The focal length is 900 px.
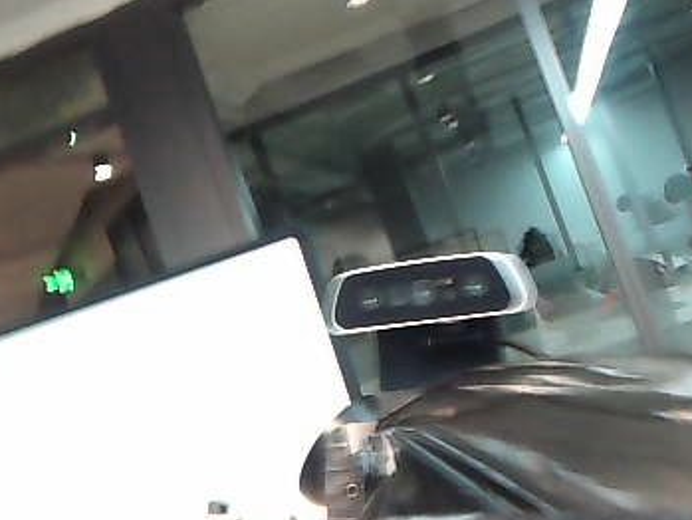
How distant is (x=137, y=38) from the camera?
3.02 m

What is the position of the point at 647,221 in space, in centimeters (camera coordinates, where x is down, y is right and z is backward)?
(-12.3, 95.8, -287.3)

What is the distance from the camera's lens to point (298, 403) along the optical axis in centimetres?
114.5

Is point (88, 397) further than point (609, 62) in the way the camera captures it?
No

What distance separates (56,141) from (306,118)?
0.86 m

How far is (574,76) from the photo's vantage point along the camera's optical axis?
2888 mm

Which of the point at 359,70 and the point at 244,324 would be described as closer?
the point at 244,324

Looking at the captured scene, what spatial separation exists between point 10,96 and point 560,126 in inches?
73.88

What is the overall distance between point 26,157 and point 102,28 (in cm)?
51.4

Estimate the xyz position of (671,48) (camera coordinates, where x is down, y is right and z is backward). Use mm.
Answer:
(-678, 1043, -2897)

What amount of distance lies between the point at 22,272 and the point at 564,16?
2.21 metres

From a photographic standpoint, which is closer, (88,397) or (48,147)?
(88,397)

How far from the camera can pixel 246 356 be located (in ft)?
3.83

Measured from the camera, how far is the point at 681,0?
288.9 cm

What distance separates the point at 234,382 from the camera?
1.17 m

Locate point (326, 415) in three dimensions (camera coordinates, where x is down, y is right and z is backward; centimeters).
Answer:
(19.6, -2.5, -113.5)

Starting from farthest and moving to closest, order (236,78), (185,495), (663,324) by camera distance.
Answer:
(236,78), (663,324), (185,495)

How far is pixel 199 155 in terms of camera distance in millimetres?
2963

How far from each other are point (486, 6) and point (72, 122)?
1.46 m

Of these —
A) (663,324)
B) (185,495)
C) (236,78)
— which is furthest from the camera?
(236,78)

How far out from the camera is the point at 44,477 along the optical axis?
4.005 ft

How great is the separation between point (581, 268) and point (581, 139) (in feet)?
1.42

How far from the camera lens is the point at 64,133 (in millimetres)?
3080
